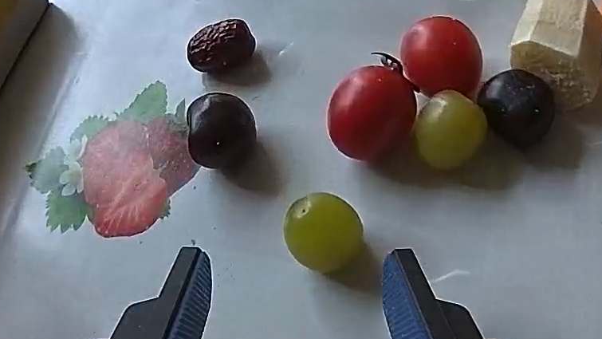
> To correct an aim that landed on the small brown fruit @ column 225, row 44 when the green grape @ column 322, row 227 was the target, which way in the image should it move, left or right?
right
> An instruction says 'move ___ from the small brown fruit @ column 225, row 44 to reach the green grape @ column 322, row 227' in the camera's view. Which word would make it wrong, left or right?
left
